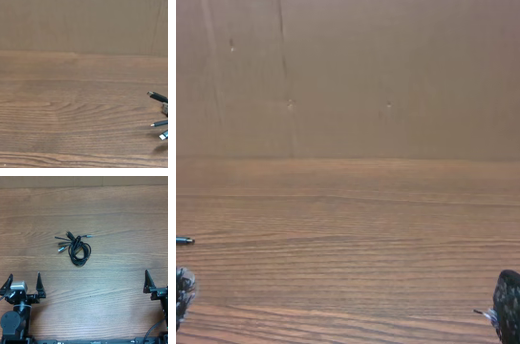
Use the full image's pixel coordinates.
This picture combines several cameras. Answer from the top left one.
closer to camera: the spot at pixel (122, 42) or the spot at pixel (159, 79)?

spot at pixel (159, 79)

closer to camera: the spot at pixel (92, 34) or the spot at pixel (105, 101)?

spot at pixel (105, 101)

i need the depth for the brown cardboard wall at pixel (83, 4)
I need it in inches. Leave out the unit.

21.9

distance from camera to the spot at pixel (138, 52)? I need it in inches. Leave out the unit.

24.1

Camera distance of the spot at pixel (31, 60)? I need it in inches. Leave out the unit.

22.8

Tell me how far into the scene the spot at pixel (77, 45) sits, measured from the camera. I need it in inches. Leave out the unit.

24.2

